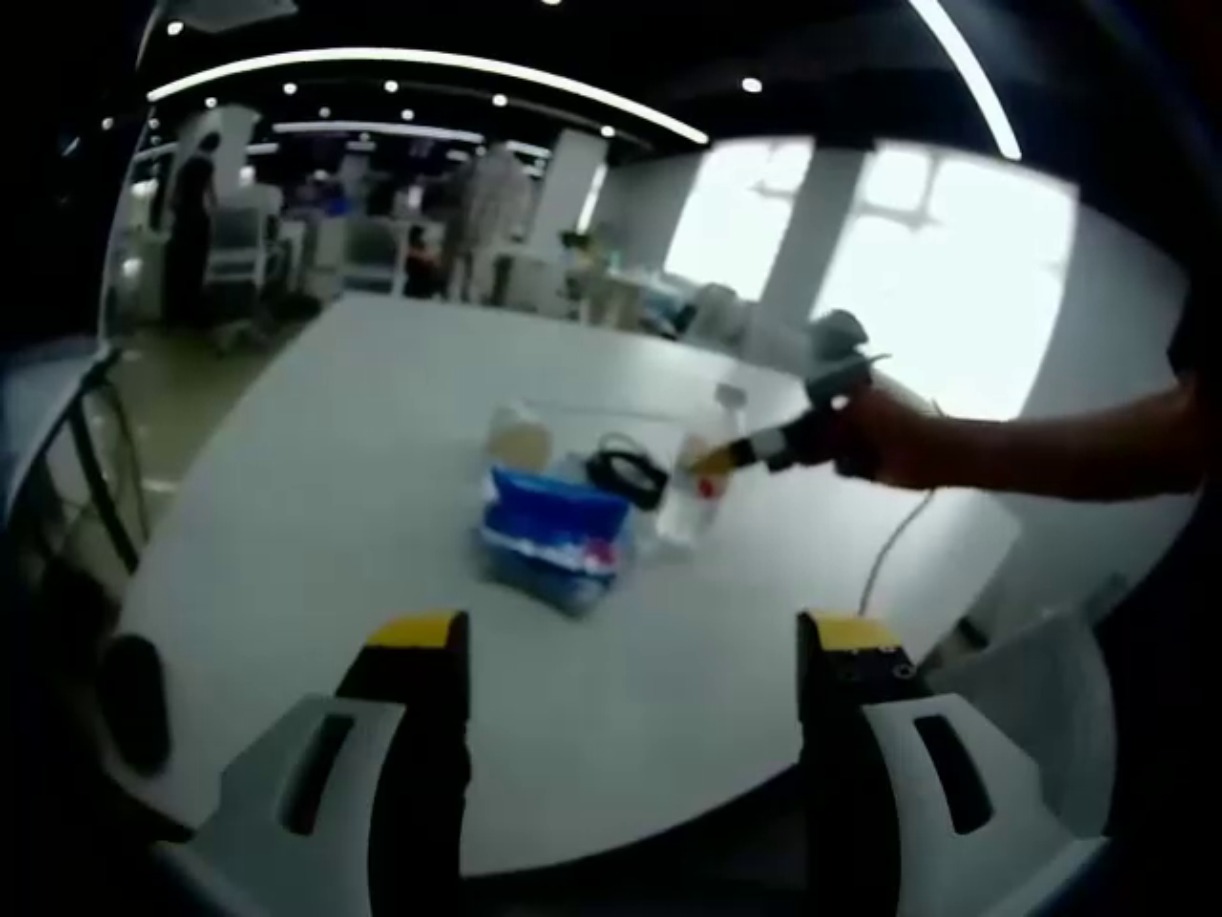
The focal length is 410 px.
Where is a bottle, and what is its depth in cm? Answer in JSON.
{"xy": [694, 497], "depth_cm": 38.1}
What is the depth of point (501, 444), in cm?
40.4
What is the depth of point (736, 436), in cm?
35.6
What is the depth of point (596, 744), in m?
0.21
